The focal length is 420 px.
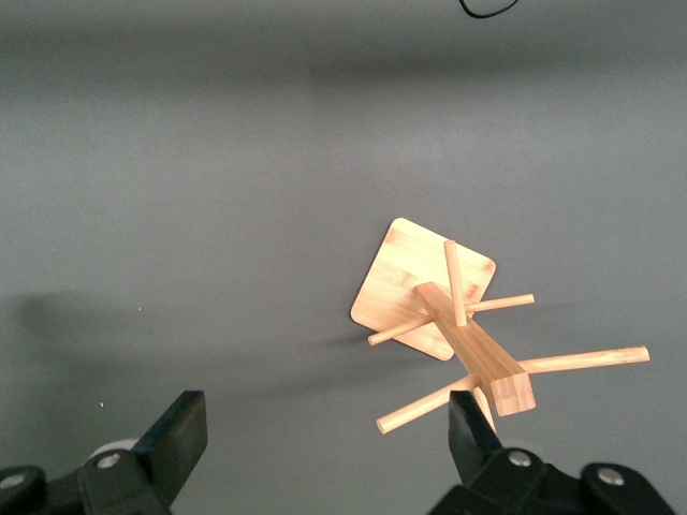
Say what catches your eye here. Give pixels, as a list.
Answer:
- peg rack (451, 311)

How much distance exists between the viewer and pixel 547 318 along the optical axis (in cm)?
59.9

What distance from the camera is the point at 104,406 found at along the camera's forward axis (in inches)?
24.43

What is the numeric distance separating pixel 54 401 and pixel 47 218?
27.6 cm

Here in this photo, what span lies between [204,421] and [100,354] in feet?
1.836

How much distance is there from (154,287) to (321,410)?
305mm

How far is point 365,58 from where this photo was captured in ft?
1.854

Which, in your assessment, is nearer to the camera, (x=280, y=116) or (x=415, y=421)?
(x=280, y=116)

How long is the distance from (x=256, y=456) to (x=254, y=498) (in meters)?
0.069

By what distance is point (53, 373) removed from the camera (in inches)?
24.25

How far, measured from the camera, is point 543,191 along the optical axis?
0.580 metres

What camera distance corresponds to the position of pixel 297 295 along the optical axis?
1.969ft

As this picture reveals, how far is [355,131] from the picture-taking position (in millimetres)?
575

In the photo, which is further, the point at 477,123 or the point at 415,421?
the point at 415,421

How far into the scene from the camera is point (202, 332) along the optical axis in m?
0.607

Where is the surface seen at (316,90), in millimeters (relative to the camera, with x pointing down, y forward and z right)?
(-232, 570, -42)

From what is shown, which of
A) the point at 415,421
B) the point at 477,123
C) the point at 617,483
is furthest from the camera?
the point at 415,421

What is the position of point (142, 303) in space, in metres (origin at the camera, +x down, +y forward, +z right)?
(0.064, 0.604, -0.298)
